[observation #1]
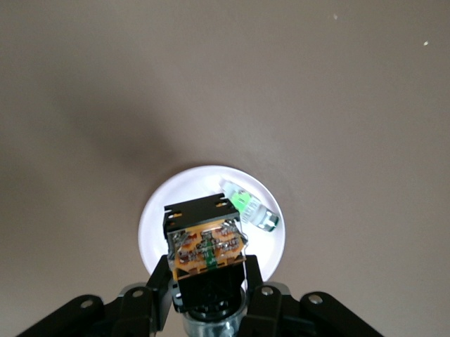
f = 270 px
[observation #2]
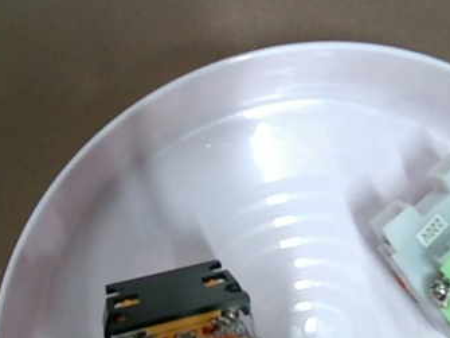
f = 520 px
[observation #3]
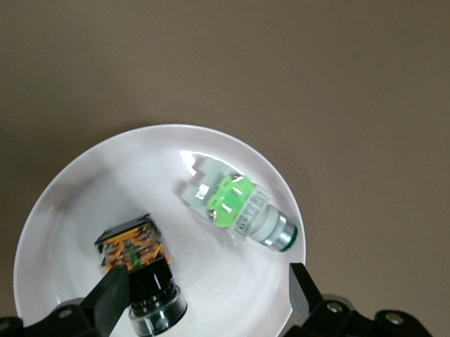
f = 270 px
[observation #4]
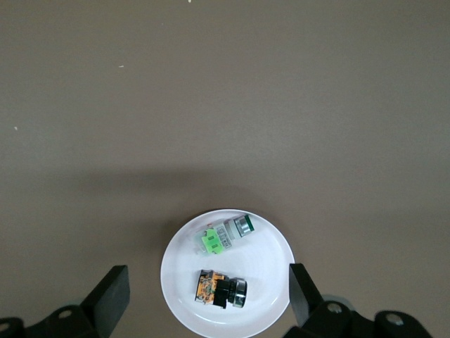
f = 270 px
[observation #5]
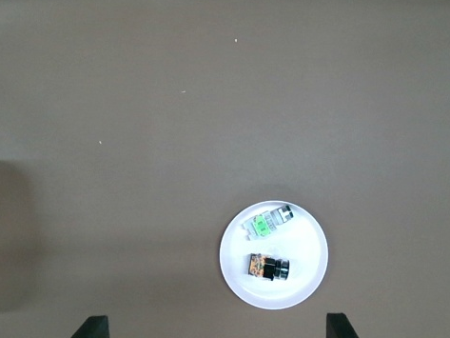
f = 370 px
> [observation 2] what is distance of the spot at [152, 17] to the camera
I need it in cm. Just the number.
14.7
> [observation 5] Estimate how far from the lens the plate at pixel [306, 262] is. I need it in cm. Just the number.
62.6
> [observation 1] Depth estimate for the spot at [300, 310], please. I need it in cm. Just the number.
10.8
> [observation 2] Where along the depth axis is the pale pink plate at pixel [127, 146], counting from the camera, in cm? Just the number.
13.8
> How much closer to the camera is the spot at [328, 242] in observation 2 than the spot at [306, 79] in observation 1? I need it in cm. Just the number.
19.3
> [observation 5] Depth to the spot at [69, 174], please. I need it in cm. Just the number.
64.4
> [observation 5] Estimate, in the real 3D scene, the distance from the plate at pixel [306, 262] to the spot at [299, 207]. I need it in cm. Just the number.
9.7
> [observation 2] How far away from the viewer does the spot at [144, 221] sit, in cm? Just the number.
14.7
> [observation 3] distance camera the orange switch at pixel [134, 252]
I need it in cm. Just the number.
16.0
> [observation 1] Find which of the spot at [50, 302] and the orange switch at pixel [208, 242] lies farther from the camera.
spot at [50, 302]
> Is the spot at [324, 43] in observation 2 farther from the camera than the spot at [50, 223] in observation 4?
nope
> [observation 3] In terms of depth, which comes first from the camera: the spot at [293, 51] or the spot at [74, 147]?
spot at [74, 147]
